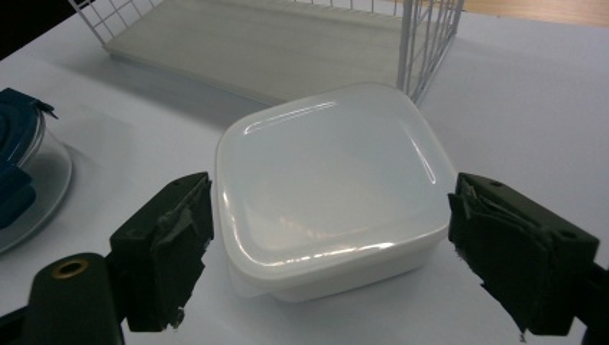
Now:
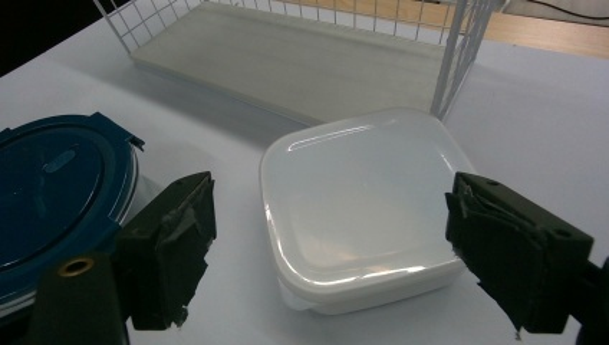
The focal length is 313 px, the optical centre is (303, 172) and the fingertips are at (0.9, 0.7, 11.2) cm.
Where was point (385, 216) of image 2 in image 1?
[349, 194]
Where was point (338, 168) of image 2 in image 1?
[298, 148]
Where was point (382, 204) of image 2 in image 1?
[346, 182]
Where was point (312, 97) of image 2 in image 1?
[284, 79]
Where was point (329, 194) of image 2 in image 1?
[288, 175]
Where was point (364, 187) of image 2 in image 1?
[326, 166]
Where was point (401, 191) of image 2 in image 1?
[366, 169]
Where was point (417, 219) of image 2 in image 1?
[383, 195]
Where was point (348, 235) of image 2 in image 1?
[307, 215]
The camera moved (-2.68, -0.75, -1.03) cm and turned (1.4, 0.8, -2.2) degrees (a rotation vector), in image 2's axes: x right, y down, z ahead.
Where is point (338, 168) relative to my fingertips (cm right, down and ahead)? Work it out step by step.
Same point in image 1: (298, 148)
Lens distortion: small
Without the rotation = (298, 148) rotated by (-1.4, -0.8, 2.2) degrees = (294, 155)
Shift in x = 294 - 338 = -44 px
Pixels from centre = 294 - 303 = -9 px
Depth = (focal length × move right - pixels from centre × move ahead) / shift = (313 × (-2.68) - (-9) × (-1.03)) / (-44) = (-838.84 - 9.27) / (-44) = -848.11 / (-44) = 19.3 cm
Right of the camera = (x - centre x) × depth / focal length = (338 - 303) × 19.3 / 313 = 2.2 cm
Down from the camera = (y - centre y) × depth / focal length = (168 - 172) × 19.3 / 313 = -0.2 cm
From the fingertips = (right, down, depth) - fingertips = (2.2, -0.2, 19.3) - (0.9, 0.7, 11.2) = (1.3, -0.9, 8.1) cm
Between the fingers? no
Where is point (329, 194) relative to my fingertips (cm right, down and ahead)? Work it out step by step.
Same point in image 1: (288, 175)
Lens distortion: small
Without the rotation = (288, 175) rotated by (-1.4, -0.8, 2.2) degrees = (283, 182)
Shift in x = 283 - 329 = -46 px
Pixels from centre = 283 - 303 = -20 px
Depth = (focal length × move right - pixels from centre × move ahead) / shift = (313 × (-2.68) - (-20) × (-1.03)) / (-46) = (-838.84 - 20.6) / (-46) = -859.44 / (-46) = 18.7 cm
Right of the camera = (x - centre x) × depth / focal length = (329 - 303) × 18.7 / 313 = 1.6 cm
Down from the camera = (y - centre y) × depth / focal length = (194 - 172) × 18.7 / 313 = 1.3 cm
From the fingertips = (right, down, depth) - fingertips = (1.6, 1.3, 18.7) - (0.9, 0.7, 11.2) = (0.7, 0.6, 7.5) cm
Between the fingers? no
